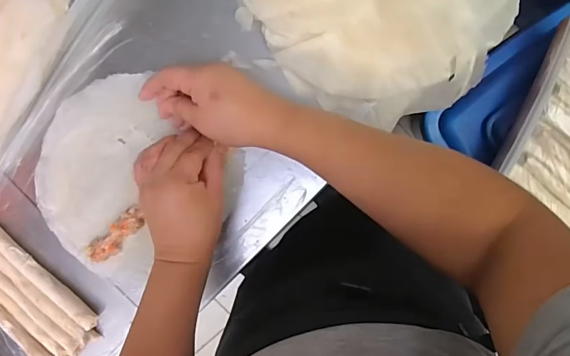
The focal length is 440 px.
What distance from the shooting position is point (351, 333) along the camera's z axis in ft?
0.972

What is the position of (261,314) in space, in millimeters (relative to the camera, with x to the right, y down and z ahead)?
(-21, 125, 390)

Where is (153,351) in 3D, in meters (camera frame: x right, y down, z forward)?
(-0.107, 0.142, 0.328)

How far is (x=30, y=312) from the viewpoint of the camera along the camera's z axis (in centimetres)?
48.5

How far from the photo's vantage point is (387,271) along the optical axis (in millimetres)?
424

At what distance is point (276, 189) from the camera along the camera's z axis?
436 millimetres

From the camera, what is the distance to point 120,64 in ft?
1.429

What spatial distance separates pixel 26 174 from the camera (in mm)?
483

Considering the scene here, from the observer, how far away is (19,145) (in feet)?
1.533

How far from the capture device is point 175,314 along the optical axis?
35.3 cm

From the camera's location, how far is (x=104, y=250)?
18.05 inches
